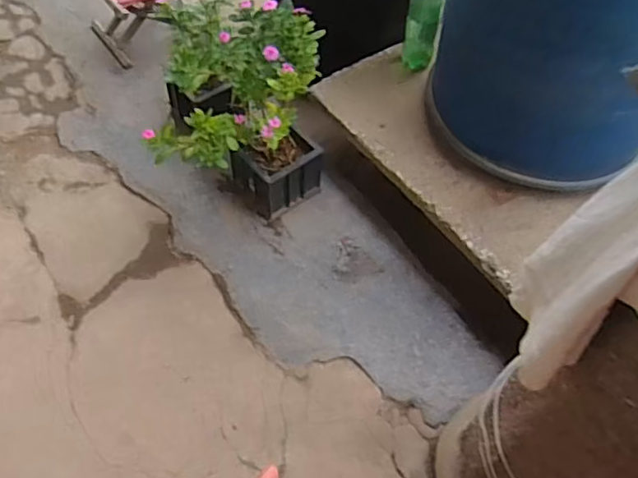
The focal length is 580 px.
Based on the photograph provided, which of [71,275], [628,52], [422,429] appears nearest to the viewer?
[628,52]

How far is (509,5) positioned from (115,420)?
1141 millimetres

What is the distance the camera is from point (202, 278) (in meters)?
1.438

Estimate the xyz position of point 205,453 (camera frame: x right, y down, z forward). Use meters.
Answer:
(-0.239, 0.450, 1.227)

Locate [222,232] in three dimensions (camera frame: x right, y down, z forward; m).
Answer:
(-0.255, -0.017, 1.502)

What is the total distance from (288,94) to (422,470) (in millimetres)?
839

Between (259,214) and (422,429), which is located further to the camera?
(259,214)

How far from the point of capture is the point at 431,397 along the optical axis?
1312 mm

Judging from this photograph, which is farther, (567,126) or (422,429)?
(422,429)

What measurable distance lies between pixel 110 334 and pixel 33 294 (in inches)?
8.89

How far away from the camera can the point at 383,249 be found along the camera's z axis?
4.944 ft

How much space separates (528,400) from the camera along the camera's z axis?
81.8 centimetres

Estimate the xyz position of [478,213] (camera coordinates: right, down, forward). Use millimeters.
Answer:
(363, -61, 1319)

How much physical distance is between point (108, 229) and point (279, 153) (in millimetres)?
495

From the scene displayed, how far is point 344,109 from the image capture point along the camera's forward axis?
1.487 meters

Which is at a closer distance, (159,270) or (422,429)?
(422,429)

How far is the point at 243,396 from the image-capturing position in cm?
129.9

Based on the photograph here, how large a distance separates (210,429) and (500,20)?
1.009 m

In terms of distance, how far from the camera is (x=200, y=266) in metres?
1.453

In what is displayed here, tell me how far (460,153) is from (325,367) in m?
0.596

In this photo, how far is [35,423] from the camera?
4.035 ft

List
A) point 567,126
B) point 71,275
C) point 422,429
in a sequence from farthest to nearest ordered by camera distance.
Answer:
point 71,275 → point 422,429 → point 567,126

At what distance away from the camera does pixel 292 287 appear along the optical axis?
1.438 metres
